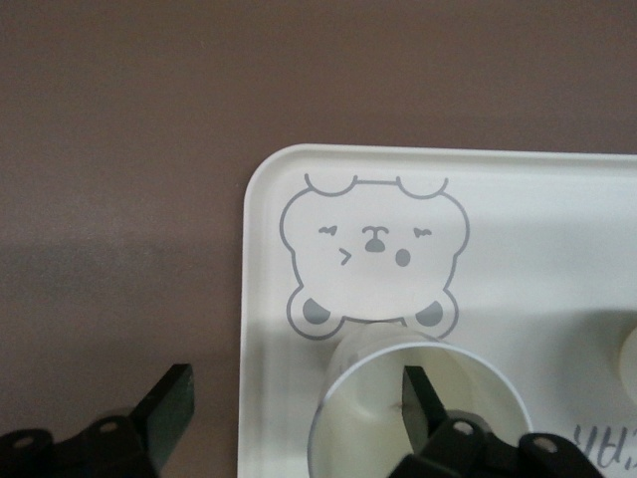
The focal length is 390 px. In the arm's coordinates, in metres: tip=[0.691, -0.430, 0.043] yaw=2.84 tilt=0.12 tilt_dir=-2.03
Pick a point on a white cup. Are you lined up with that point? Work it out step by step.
White cup: pixel (368, 429)
Where the gripper would land: (301, 359)
Error right in the image ≈ 0.035 m
Error up in the image ≈ -0.036 m
Image right, in the arm's axes = (cos(yaw), sin(yaw)) = (cos(2.84), sin(2.84)) = (-0.955, 0.297)
Image up, in the arm's axes = (-sin(yaw), cos(yaw)) = (-0.297, -0.955)
Move = error right × image right + error up × image up = 0.035 × (-0.955, 0.297) + (-0.036) × (-0.297, -0.955) = (-0.023, 0.045) m
New position = tip + move = (0.691, -0.430) + (-0.023, 0.045) = (0.668, -0.385) m
Distance to move = √((-0.023)² + 0.045²) = 0.051 m
Lined up (within 0.02 m)? 0.051 ≥ 0.02, so no
